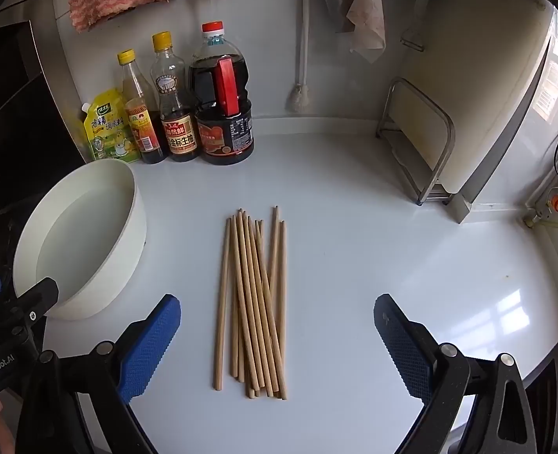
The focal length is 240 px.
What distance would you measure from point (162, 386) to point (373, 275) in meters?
0.305

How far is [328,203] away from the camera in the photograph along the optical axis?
37.9 cm

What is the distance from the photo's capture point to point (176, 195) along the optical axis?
0.389 meters

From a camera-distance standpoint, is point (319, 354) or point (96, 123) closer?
point (319, 354)

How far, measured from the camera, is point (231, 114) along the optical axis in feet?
1.153

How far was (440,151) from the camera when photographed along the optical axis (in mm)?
304

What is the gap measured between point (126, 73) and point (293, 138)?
1.183ft

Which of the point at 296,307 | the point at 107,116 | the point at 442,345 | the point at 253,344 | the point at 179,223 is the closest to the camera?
the point at 442,345

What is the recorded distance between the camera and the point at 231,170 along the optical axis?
425mm

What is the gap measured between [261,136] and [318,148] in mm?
123

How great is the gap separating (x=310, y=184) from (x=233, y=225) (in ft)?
0.500

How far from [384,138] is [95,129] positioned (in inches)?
25.39

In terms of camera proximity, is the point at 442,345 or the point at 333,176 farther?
the point at 333,176

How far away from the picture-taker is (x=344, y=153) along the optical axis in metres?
0.461

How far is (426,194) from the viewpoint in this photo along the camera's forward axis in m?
0.356

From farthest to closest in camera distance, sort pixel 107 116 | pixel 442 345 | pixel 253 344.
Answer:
1. pixel 107 116
2. pixel 253 344
3. pixel 442 345

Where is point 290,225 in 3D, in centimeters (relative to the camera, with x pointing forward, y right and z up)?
(35.2, 1.7, 0.2)

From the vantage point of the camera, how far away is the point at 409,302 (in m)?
0.279

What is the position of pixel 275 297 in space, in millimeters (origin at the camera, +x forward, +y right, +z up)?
(285, -4, -86)

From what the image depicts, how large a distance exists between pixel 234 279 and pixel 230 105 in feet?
0.851

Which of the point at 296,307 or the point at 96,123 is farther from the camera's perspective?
the point at 96,123

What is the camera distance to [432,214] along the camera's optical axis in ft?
1.214

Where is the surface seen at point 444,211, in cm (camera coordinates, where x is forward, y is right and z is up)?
(37.6, 31.2, 3.2)
